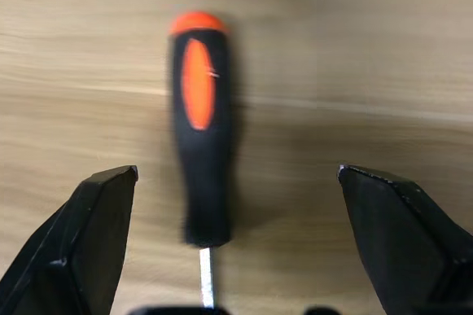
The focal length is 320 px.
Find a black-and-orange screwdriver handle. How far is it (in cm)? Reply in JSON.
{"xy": [202, 118], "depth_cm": 12.5}
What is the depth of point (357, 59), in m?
0.141
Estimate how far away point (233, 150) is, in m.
0.138
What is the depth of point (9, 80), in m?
0.154
